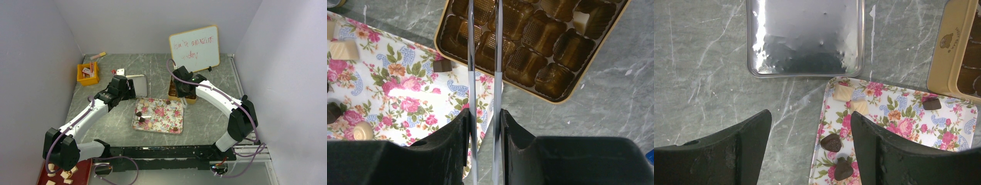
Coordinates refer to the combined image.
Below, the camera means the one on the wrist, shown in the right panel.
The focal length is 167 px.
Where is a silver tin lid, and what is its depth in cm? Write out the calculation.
Position in the image: (804, 35)
Opposite edges: (747, 38), (863, 38)
Apparent size = 863 - 747 = 116 px
Actual size ≈ 18.9 cm
Depth = focal length * actual size / apparent size = 167 * 18.9 / 116 = 27.2 cm
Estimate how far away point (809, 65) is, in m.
0.272
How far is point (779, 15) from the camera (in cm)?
26.2
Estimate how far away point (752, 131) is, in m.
0.107
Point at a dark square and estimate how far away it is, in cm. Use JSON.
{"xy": [932, 104], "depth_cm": 28.9}
